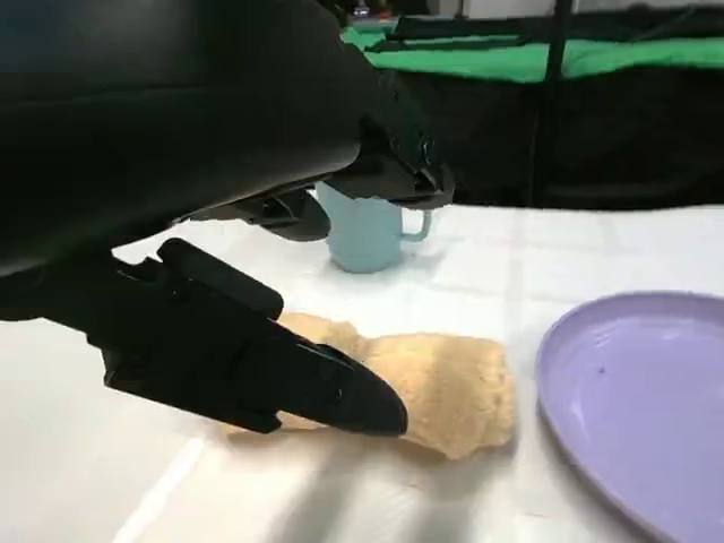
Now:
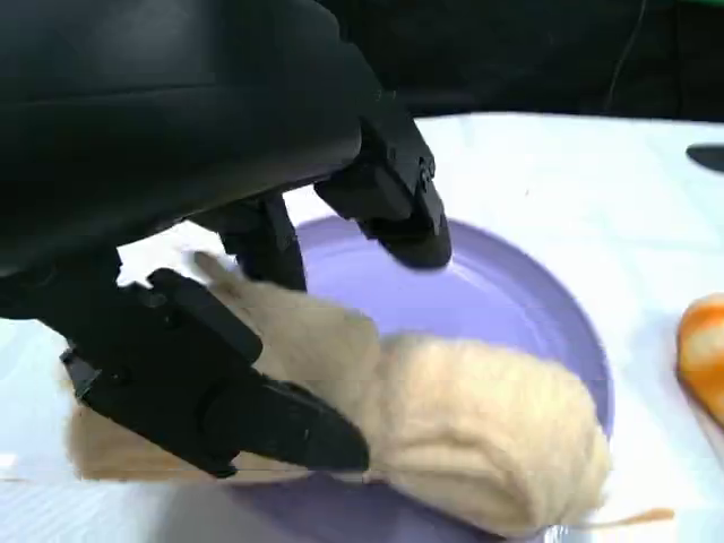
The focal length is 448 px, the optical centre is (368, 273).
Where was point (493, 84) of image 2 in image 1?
[694, 175]
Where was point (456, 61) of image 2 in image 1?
[651, 155]
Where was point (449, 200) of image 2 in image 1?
[715, 283]
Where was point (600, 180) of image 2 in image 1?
out of view
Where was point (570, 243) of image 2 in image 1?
out of view
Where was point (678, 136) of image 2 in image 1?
out of view
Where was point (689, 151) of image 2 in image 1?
out of view
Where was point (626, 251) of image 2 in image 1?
out of view
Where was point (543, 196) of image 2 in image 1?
out of view
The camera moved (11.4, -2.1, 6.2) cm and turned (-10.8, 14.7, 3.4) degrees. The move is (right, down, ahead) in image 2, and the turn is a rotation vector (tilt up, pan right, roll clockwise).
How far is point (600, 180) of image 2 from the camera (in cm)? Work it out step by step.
Match in image 1: out of view, so can't triangulate
Depth ≈ 35.6 cm
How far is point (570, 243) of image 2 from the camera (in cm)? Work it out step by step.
Match in image 1: out of view, so can't triangulate
Depth ≈ 30.0 cm
